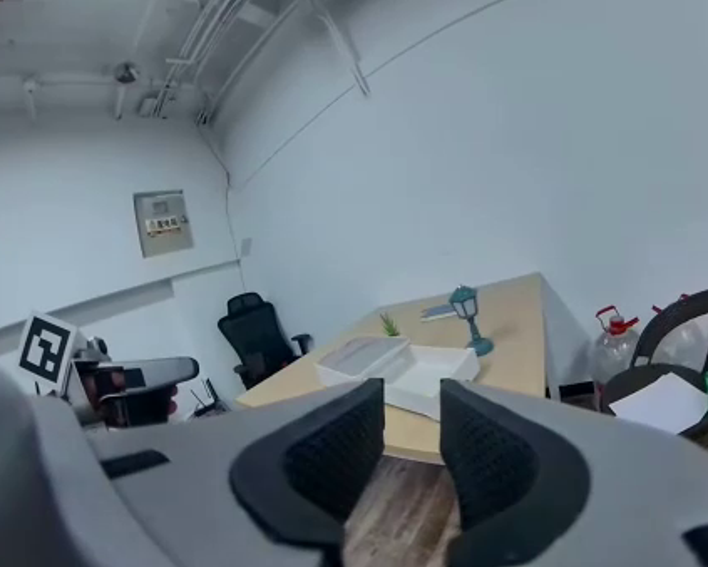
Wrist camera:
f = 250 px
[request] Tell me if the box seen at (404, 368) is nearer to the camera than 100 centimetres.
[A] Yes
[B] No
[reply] A
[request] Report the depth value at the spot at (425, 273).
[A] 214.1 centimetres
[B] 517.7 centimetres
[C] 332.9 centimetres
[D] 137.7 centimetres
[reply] D
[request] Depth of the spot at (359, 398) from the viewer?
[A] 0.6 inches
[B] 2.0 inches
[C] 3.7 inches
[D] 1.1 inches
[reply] C
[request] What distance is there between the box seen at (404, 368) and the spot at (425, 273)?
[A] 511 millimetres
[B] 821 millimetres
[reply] B
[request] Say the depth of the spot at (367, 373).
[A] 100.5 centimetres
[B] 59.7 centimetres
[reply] B
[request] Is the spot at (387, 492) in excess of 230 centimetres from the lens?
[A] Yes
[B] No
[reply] B
